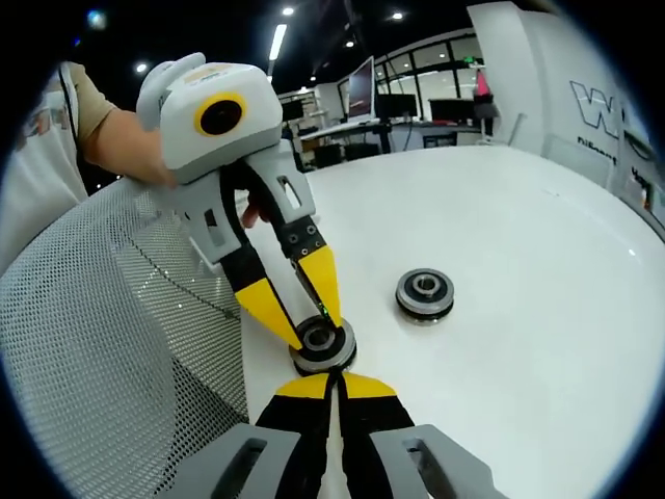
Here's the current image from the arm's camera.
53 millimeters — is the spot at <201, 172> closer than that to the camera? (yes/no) no
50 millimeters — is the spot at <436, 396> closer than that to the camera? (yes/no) no
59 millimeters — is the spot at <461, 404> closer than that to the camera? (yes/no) no
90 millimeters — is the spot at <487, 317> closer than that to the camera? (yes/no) no
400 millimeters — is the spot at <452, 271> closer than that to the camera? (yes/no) yes
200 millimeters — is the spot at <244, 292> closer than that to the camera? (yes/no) yes
